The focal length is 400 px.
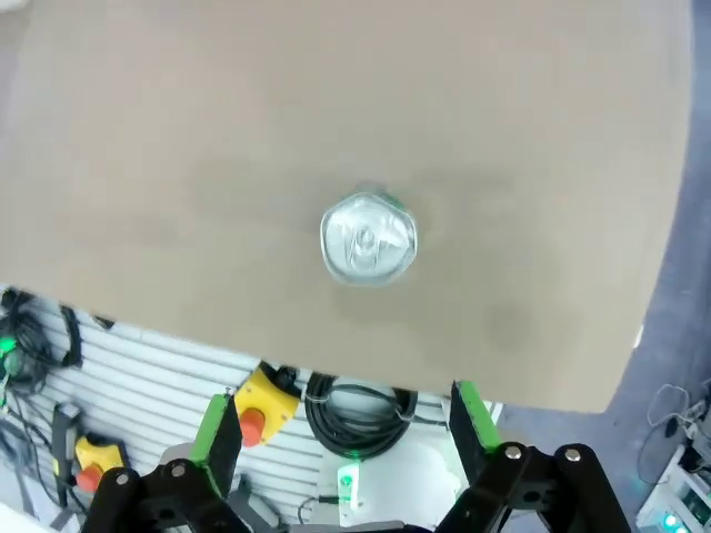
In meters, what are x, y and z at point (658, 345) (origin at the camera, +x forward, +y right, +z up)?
(1.307, 1.263, -0.288)

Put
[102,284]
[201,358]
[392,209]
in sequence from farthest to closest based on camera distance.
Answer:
[201,358]
[102,284]
[392,209]

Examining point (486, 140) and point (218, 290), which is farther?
point (218, 290)

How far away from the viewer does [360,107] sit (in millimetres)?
321

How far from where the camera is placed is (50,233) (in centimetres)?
35.4

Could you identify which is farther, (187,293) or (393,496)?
(393,496)

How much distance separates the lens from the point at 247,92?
12.57 inches

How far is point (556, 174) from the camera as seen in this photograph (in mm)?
328

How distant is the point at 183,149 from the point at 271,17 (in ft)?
0.48

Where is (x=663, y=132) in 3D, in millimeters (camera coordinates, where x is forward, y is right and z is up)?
(309, 324, 151)

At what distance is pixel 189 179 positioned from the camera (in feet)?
1.11

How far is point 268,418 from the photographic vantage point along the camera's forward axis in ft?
1.59

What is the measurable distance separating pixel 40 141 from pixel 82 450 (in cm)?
50.1

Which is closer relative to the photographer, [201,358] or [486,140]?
[486,140]

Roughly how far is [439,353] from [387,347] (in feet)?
0.17

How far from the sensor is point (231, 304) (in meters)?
0.37

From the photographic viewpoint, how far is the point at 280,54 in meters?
0.31

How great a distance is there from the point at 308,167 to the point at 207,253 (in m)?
0.12

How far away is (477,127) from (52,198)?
440 mm

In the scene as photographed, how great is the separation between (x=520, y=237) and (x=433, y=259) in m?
0.08

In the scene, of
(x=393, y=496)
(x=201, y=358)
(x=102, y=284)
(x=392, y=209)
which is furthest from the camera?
(x=201, y=358)

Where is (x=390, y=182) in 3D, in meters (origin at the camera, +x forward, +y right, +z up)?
(0.335, 0.031, 0.080)

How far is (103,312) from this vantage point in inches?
14.69
